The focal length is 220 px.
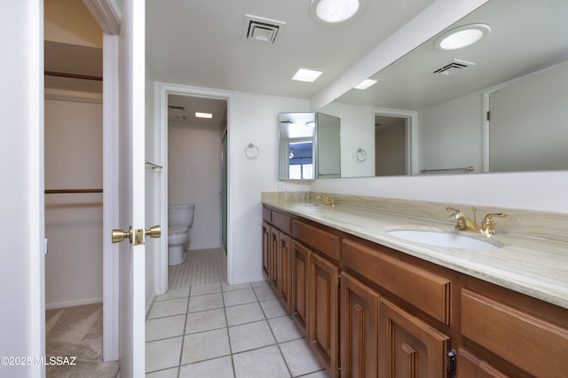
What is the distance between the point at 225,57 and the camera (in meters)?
1.75

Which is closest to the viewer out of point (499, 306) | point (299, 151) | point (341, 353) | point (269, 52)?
point (499, 306)

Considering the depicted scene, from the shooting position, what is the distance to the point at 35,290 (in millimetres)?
615

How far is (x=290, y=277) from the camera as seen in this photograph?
64.5 inches

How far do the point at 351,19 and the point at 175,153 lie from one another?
316cm

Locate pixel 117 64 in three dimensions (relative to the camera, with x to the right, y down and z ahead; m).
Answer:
(-0.95, -0.71, 1.28)

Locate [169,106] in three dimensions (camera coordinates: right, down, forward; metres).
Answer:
(-1.47, -1.07, 2.89)

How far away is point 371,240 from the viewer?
0.85m

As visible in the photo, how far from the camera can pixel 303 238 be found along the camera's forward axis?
1446mm

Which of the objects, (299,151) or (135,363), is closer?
(135,363)

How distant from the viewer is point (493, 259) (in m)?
0.58

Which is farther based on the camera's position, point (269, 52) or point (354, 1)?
point (269, 52)

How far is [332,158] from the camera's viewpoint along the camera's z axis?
230 cm

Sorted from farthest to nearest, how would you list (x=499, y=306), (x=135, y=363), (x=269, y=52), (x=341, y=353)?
(x=269, y=52), (x=341, y=353), (x=135, y=363), (x=499, y=306)

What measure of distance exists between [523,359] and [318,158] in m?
2.18

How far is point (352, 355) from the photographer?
975 mm

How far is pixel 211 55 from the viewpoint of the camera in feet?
5.67

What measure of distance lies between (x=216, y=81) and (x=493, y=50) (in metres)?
2.01

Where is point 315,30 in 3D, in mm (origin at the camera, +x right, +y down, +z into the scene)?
(200, -1003, 1424)

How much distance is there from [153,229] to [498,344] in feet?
3.11

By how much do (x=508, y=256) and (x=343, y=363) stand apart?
802 mm

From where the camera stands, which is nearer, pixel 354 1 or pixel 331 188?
pixel 354 1

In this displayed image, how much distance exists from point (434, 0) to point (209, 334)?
96.3 inches
